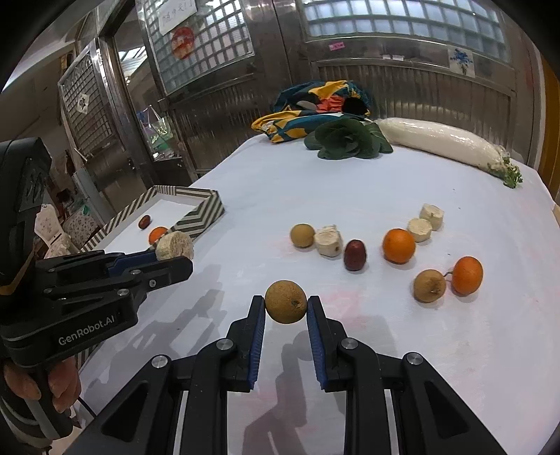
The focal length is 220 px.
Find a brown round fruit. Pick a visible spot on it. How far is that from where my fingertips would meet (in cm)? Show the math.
Where the fingertips would meet: at (283, 308), depth ≈ 12.9 cm
Brown round fruit: at (284, 297), depth ≈ 11.3 cm
Forward = object depth - fingertip depth = 11.3 - 12.9 = -1.6 cm
Right of the fingertips ≈ 0.1 cm
Down from the fingertips ≈ -1.1 cm
Distance = √(forward² + right² + down²) = √((-1.6)² + 0.1² + (-1.1)²) = 1.9 cm
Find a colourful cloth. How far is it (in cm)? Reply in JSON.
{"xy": [298, 116], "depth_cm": 47.5}
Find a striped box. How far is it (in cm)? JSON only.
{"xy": [209, 210], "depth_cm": 28.1}
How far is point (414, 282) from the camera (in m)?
0.151
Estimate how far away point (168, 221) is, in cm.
32.9
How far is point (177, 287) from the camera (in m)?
0.216
